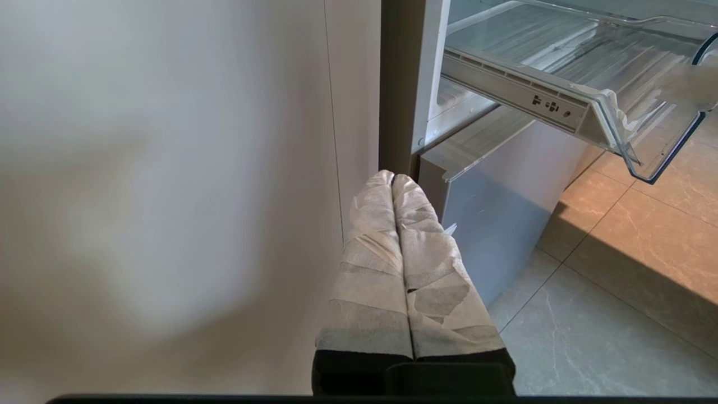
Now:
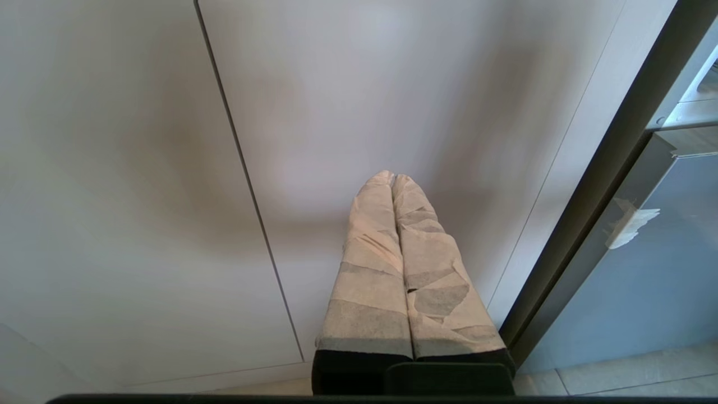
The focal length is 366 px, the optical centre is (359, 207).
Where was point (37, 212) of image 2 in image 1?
out of view
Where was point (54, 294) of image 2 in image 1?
out of view
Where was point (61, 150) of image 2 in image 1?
out of view
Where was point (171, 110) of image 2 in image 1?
out of view
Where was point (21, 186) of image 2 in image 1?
out of view
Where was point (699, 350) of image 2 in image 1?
[593, 309]
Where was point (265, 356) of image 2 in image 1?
out of view
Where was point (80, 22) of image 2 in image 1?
out of view
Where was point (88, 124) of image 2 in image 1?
out of view
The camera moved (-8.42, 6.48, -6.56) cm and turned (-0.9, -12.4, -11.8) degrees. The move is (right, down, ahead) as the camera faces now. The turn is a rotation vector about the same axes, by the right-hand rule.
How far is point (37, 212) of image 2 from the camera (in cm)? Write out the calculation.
Same point in image 1: out of view, so can't triangulate
Estimated depth ≈ 46.4 cm
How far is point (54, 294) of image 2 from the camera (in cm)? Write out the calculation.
Same point in image 1: out of view, so can't triangulate
Estimated depth ≈ 57.9 cm
